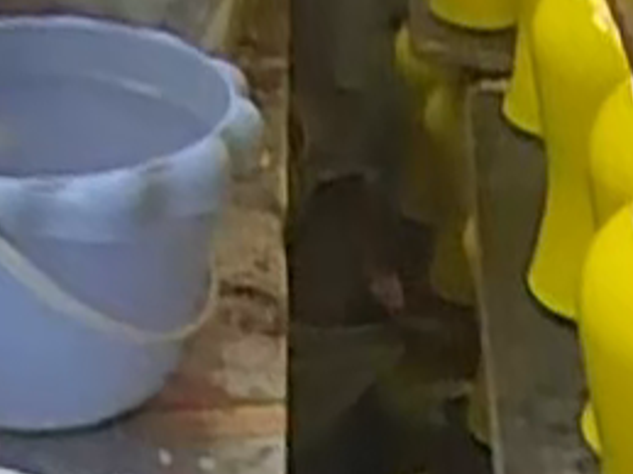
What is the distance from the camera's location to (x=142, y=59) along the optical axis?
0.708m

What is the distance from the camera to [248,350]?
0.711 m

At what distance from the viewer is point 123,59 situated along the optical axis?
71.3 cm

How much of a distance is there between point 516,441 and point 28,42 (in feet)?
0.929

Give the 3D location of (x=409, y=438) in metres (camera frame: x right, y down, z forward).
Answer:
(0.068, 0.148, 1.290)

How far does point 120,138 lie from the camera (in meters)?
0.728

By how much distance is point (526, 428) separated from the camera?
2.649ft

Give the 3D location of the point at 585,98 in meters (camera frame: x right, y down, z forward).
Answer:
(0.135, -0.069, 0.890)

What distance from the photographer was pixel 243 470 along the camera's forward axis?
0.636m

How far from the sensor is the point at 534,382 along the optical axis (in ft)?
2.844

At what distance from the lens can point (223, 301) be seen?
0.744 m

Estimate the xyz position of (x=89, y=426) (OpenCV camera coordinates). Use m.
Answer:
(-0.085, 0.071, 0.652)

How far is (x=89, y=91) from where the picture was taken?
2.375ft
